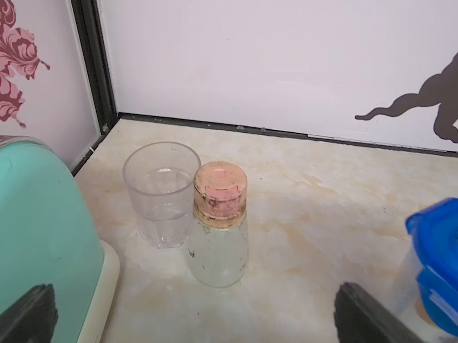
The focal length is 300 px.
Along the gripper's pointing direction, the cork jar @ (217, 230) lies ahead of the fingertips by 136 millimetres.
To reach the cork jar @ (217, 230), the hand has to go right.
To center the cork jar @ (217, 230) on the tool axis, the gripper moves 23 millimetres to the right and 101 millimetres down.
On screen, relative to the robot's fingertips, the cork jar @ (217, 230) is higher.
